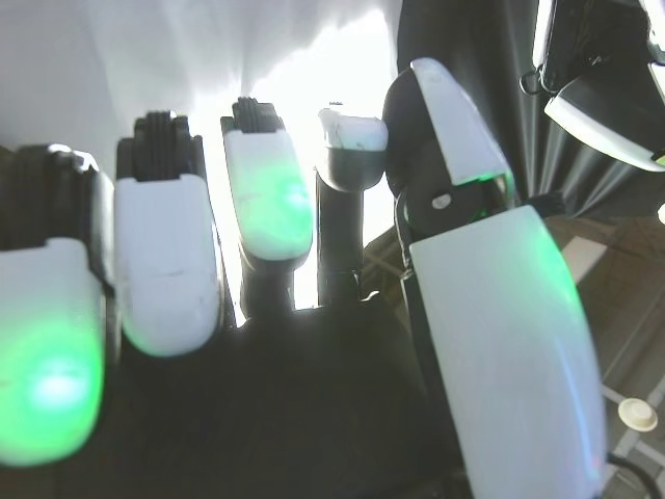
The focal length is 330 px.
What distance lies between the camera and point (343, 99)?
701 mm

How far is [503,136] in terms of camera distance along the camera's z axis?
1.01 meters
